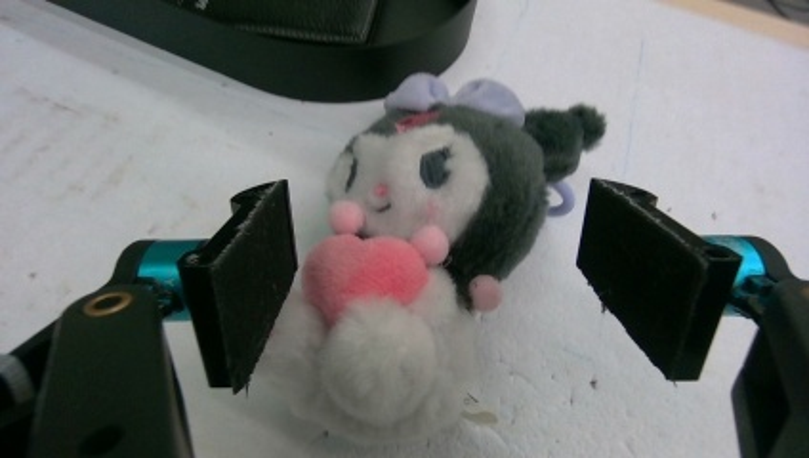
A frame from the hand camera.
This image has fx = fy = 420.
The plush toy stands 6 centimetres high.
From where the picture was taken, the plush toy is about 11 centimetres away.
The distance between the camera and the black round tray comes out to 22 centimetres.
